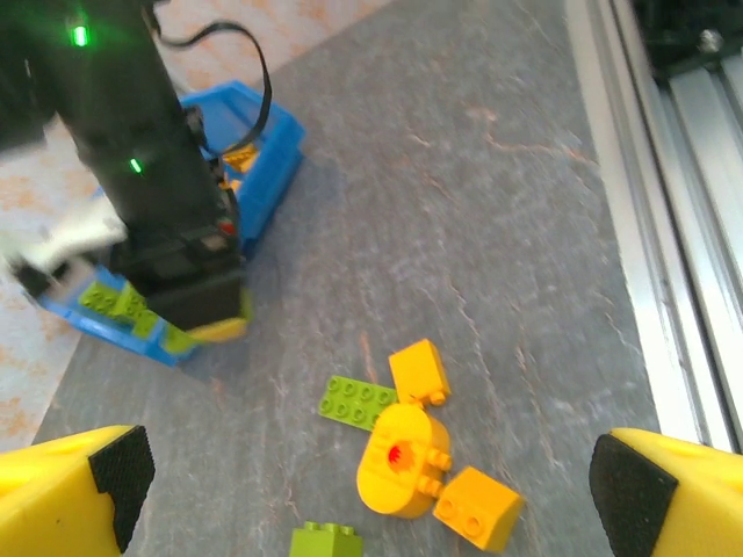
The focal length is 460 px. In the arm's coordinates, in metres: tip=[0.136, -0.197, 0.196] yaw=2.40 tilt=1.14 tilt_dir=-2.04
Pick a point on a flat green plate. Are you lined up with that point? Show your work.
Flat green plate: pixel (356, 402)
Where the gripper would land if lowered straight down: (572, 535)
Error right in the picture ≈ -0.124 m
Error up in the picture ≈ 0.091 m
Picture right, in the arm's axes = (cos(yaw), sin(yaw)) = (cos(2.40), sin(2.40)) = (-0.737, 0.675)
Picture up, in the arm's axes = (-sin(yaw), cos(yaw)) = (-0.675, -0.737)
Move = error right × picture right + error up × picture up = -0.124 × (-0.737, 0.675) + 0.091 × (-0.675, -0.737) = (0.030, -0.151) m
Target = tip + move = (0.136, -0.197) + (0.030, -0.151) = (0.166, -0.348) m
Distance to move = √(0.030² + (-0.151)²) = 0.154 m
Lined up (within 0.02 m)? 0.154 ≥ 0.02, so no
